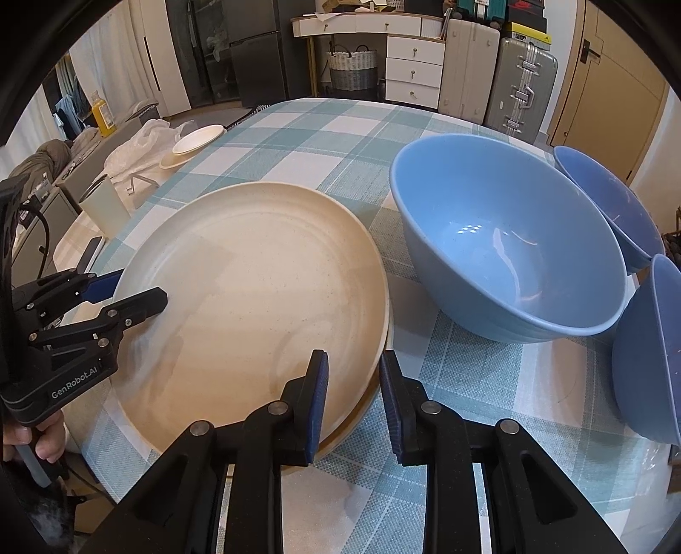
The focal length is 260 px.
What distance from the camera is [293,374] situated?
0.16m

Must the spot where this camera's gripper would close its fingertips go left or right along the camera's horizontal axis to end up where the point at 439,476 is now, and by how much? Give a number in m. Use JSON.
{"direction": "right", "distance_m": 0.020}

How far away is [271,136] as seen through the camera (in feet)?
1.24

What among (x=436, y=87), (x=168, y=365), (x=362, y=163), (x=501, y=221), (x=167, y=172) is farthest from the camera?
(x=436, y=87)

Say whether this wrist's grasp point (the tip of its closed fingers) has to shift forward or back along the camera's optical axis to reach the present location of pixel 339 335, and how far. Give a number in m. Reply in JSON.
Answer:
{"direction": "forward", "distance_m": 0.030}

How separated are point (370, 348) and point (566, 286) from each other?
16.9cm

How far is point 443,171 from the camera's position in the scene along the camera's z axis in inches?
7.29

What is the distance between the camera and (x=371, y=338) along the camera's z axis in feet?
0.46

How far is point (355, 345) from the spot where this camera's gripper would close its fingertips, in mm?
22

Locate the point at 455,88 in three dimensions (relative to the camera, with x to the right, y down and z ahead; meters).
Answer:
(0.677, -1.383, 1.237)

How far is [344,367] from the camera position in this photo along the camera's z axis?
148 mm

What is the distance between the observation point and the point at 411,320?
195 mm

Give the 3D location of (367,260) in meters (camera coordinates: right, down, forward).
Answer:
(0.008, -0.021, 0.155)

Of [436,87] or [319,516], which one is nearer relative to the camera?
[319,516]

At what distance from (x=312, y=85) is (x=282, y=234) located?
2363mm

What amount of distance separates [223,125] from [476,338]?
95.68 inches

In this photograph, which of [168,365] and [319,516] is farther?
[168,365]

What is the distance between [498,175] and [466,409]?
0.645 feet

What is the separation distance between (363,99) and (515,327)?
2.15 metres

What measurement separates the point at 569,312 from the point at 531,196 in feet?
0.36

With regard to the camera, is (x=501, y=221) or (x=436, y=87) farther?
(x=436, y=87)

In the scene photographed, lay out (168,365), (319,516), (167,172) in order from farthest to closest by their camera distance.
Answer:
1. (167,172)
2. (168,365)
3. (319,516)

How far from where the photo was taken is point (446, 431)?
0.07 meters

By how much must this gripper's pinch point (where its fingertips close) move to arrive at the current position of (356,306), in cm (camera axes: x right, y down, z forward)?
(0.0, -3.0, 2.9)

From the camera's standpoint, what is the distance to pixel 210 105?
2043 mm

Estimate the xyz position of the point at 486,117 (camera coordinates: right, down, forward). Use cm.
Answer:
(91.7, -122.7, 131.7)

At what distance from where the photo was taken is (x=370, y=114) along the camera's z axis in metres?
0.42
